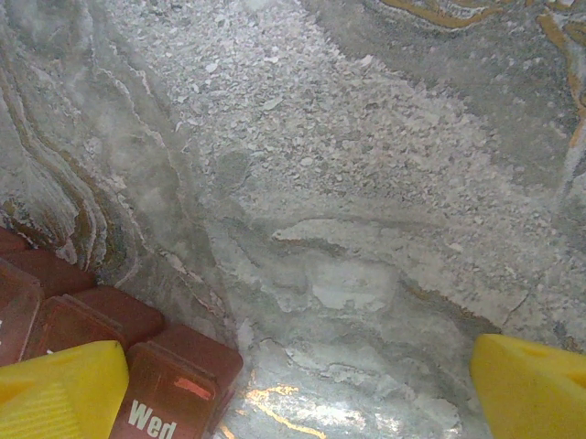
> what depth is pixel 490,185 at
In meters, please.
0.096 m.
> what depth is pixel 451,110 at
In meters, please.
0.097 m.
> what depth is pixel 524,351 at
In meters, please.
0.079 m.
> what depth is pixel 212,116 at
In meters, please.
0.111 m.
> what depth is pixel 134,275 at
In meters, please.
0.119 m.
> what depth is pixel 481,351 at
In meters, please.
0.090 m.
